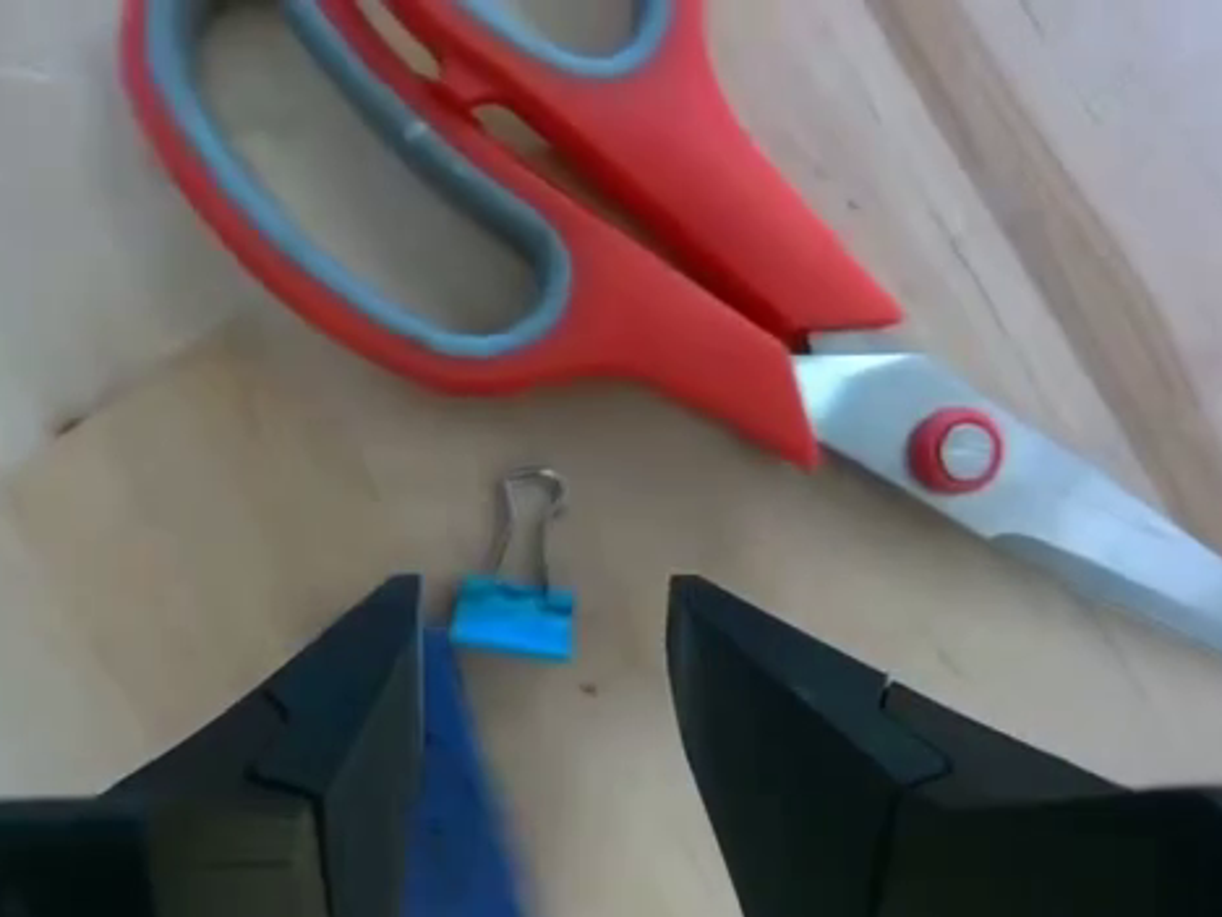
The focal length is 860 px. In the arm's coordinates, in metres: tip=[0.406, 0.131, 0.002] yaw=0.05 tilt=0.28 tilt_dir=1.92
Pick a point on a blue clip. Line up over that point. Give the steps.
Blue clip: at (510, 620)
Spot straight below the gripper: (569, 615)
Gap right in the picture ≈ -0.007 m
Gap up in the picture ≈ -0.001 m
Picture right, in the arm's axes = (cos(yaw), sin(yaw)) = (cos(0.05), sin(0.05)) = (0.999, 0.050)
Picture up, in the arm's axes = (-sin(yaw), cos(yaw)) = (-0.050, 0.999)
Move = gap right * picture right + gap up * picture up = -0.007 * (0.999, 0.050) + (-0.001) * (-0.050, 0.999) = (-0.007, -0.001) m
New position = tip + move = (0.406, 0.131) + (-0.007, -0.001) = (0.399, 0.130) m
Distance to move = sqrt((-0.007)^2 + (-0.001)^2) = 0.007 m
Already lined up (within 0.02 m)? 0.007 < 0.02, so yes
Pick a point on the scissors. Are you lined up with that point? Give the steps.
Scissors: at (541, 194)
Spot straight below the gripper: (569, 615)
Gap right in the picture ≈ -0.003 m
Gap up in the picture ≈ 0.051 m
Picture right, in the arm's axes = (cos(yaw), sin(yaw)) = (cos(0.05), sin(0.05)) = (0.999, 0.050)
Picture up, in the arm's axes = (-sin(yaw), cos(yaw)) = (-0.050, 0.999)
Move = gap right * picture right + gap up * picture up = -0.003 * (0.999, 0.050) + 0.051 * (-0.050, 0.999) = (-0.006, 0.051) m
New position = tip + move = (0.406, 0.131) + (-0.006, 0.051) = (0.400, 0.182) m
Distance to move = sqrt((-0.006)^2 + 0.051^2) = 0.051 m
Lined up (within 0.02 m)? 0.051 >= 0.02, so no
